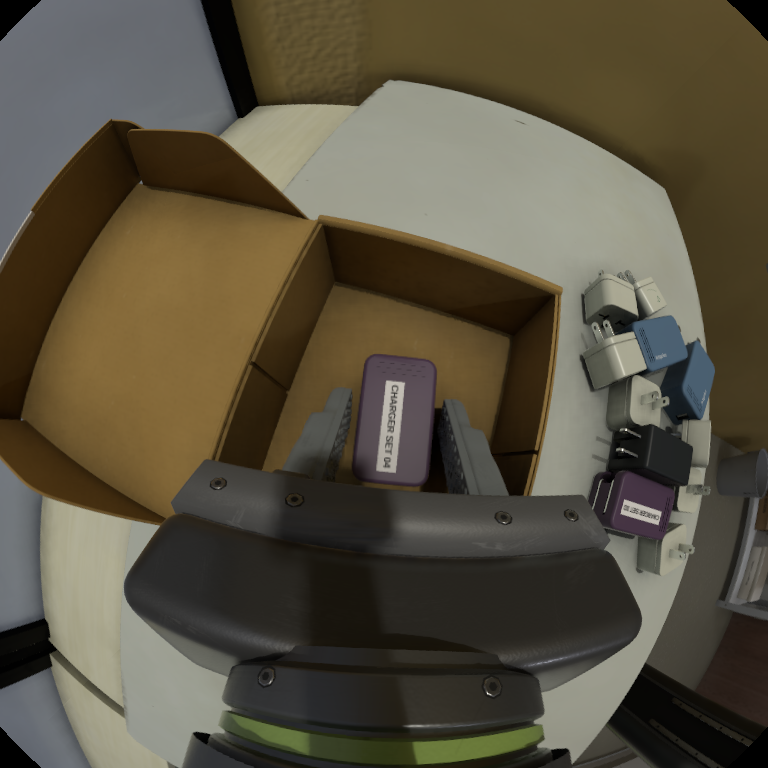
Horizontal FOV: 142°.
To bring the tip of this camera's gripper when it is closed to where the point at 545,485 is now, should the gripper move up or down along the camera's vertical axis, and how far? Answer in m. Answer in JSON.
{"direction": "down", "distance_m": 0.050}

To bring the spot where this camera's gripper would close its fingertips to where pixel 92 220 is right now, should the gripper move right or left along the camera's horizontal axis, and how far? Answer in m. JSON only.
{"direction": "left", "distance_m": 0.171}

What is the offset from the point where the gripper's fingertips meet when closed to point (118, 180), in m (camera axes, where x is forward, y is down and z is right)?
(-0.058, -0.133, -0.162)

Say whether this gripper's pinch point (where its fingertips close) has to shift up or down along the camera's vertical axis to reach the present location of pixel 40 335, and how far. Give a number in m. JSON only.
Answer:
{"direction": "up", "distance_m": 0.040}

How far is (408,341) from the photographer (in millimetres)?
188

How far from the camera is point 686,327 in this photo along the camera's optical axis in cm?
20.3

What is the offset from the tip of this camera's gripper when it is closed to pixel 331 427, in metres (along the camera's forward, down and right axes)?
(-0.040, 0.004, -0.028)

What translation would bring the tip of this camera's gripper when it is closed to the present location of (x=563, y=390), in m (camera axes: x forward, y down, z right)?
(0.021, -0.009, 0.114)

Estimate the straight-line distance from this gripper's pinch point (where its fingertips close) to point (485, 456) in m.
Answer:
0.062

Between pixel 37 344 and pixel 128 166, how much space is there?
4.52 inches

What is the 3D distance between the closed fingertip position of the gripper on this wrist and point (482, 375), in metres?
0.060

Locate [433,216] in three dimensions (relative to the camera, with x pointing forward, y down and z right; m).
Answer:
(0.216, -0.131, 0.039)

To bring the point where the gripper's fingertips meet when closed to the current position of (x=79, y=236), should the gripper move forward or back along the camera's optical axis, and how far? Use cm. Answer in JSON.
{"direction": "back", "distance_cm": 6.6}

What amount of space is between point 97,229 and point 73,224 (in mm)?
21

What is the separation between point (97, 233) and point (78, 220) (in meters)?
0.019

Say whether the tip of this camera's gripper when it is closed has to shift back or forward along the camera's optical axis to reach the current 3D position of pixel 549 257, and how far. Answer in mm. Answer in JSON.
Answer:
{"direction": "forward", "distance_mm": 48}

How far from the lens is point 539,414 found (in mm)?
122

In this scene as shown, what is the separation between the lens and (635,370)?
0.502 ft

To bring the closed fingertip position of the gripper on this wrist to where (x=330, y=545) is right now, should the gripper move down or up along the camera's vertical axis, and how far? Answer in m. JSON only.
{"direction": "down", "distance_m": 0.020}

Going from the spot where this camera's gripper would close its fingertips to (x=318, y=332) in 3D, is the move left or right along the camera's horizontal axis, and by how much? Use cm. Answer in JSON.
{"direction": "left", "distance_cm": 4.7}
